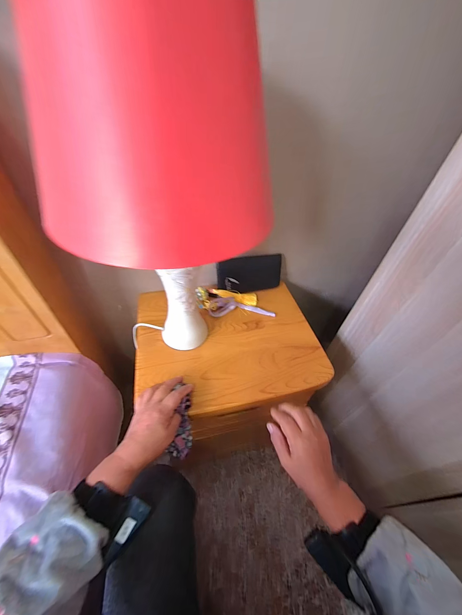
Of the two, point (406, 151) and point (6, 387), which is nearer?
point (6, 387)

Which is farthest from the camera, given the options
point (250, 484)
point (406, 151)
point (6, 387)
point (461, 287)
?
point (250, 484)

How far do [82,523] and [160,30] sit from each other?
50.0cm

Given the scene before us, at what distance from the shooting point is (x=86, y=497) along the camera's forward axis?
314mm

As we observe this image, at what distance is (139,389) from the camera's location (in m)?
0.476

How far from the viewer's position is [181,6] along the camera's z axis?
0.185 meters

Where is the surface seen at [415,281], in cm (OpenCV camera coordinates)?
(35.4, -5.1, 46.0)

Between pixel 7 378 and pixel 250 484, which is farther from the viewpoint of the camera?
pixel 250 484

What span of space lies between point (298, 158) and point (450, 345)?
0.611 metres

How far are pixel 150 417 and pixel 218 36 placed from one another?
1.530ft

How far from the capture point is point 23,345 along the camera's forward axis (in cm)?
52.1

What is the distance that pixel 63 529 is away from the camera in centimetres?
28.2

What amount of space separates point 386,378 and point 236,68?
634 mm

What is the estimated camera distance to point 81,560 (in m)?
0.282

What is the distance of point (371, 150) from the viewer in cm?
59.5

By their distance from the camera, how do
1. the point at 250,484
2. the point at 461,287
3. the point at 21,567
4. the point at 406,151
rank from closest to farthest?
the point at 21,567 < the point at 461,287 < the point at 406,151 < the point at 250,484

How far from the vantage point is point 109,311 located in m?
0.663

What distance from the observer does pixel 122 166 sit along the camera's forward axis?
23.4 cm

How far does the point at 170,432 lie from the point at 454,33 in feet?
2.825

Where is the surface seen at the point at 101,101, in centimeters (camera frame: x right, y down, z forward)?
(-11.0, -17.6, 20.4)

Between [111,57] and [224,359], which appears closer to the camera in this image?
[111,57]

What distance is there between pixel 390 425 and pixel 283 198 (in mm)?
693

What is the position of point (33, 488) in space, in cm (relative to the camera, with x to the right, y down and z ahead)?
(-32.9, 30.3, 41.4)
